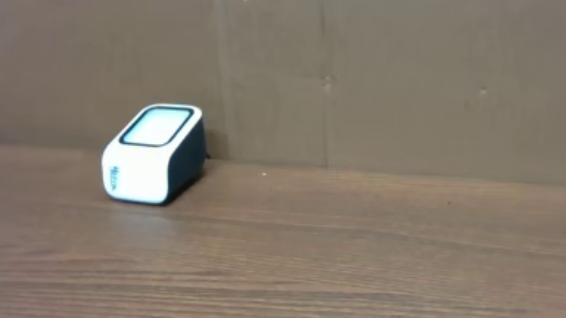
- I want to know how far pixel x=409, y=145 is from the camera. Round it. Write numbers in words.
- Sixty-one centimetres.
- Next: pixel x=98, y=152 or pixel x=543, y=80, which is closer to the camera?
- Pixel x=543, y=80.
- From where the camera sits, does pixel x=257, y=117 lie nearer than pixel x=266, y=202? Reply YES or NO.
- NO.
